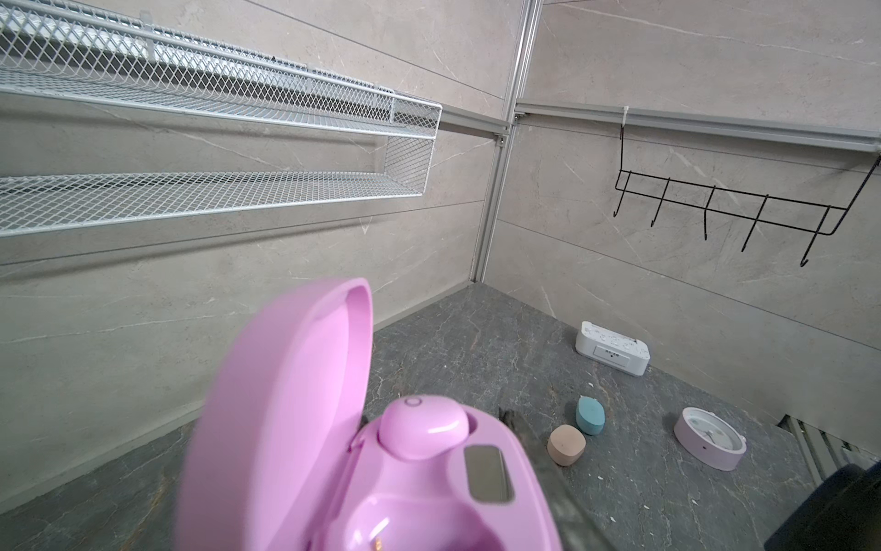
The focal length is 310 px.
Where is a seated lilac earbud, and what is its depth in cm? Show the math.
Pixel: (423, 423)
Edge pixels: (378, 430), (468, 425)
Apparent size = √((468 - 378)² + (430 - 425)²) = 90 px
Real size ≈ 2.1 cm
Depth = focal length · real size / apparent size = 310 · 2.1 / 90 = 7.2 cm
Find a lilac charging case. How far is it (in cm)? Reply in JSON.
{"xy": [383, 480], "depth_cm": 6.2}
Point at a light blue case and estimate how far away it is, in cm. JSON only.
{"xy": [588, 412], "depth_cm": 50.1}
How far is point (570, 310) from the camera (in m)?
0.858
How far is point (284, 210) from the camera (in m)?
0.453
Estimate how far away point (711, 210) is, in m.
0.635
